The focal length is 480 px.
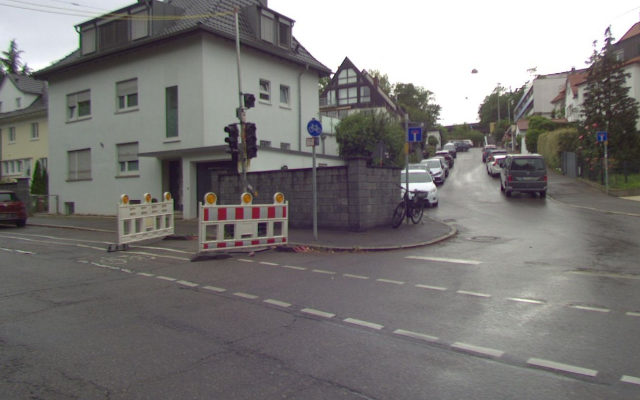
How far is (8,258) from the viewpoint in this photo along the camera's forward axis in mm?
11372

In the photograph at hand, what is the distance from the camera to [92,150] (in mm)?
25191

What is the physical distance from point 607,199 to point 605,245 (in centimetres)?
1192

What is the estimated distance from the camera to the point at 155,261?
10.0 m

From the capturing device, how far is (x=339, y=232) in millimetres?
13069

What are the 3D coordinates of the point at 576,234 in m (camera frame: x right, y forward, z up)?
(6.03, 10.89, -0.79)

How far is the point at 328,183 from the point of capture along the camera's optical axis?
13.4 meters

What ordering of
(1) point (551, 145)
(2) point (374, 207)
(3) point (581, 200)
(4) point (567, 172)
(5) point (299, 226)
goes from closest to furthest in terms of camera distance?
(2) point (374, 207)
(5) point (299, 226)
(3) point (581, 200)
(4) point (567, 172)
(1) point (551, 145)

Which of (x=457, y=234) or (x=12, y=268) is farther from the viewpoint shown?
(x=457, y=234)

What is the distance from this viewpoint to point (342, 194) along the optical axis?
13080 mm

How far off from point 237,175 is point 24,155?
33.8m

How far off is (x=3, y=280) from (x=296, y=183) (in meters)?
7.49

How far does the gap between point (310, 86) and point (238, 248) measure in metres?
17.2

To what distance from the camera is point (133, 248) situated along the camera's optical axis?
12.4m

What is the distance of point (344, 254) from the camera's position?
32.5 feet

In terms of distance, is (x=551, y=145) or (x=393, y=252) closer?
(x=393, y=252)

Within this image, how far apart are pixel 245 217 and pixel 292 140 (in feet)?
48.4

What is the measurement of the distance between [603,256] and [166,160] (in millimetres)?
18151

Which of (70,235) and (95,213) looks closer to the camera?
(70,235)

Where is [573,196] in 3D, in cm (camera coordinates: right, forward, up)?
(1165, 2126, 14)

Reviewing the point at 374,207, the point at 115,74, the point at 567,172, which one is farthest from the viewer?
the point at 567,172

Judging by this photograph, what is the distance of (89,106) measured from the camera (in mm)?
29418

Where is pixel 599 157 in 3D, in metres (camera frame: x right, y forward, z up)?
(15.08, 24.77, 2.20)
